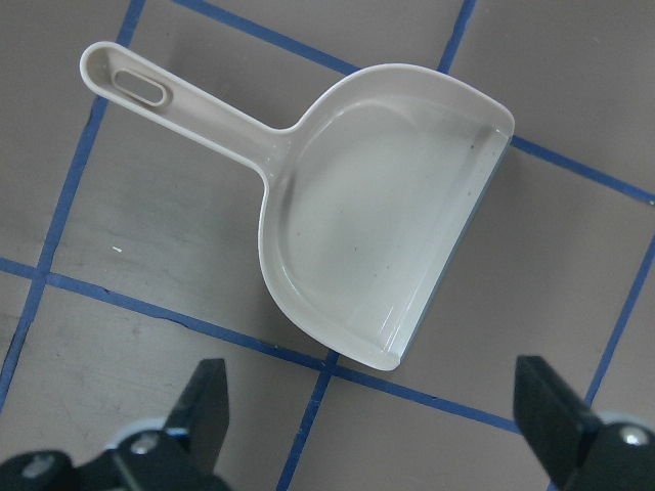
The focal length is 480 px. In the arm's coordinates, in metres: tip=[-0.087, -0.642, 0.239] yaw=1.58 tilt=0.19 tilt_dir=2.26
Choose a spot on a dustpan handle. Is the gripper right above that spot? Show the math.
Dustpan handle: at (115, 72)
Going straight down, the gripper lands at: (313, 267)
Gap right in the image: about -0.126 m
Gap up in the image: about 0.134 m
Image right, in the arm's axes = (cos(yaw), sin(yaw)) = (cos(1.58), sin(1.58)) = (-0.009, 1.000)
Image up, in the arm's axes = (-sin(yaw), cos(yaw)) = (-1.000, -0.009)
Move = gap right * image right + gap up * image up = -0.126 * (-0.009, 1.000) + 0.134 * (-1.000, -0.009) = (-0.133, -0.127) m
Goal = tip + move = (-0.087, -0.642) + (-0.133, -0.127) = (-0.220, -0.769) m
Length of the move = sqrt((-0.133)^2 + (-0.127)^2) = 0.184 m
Lined up (within 0.02 m)? 0.184 >= 0.02, so no
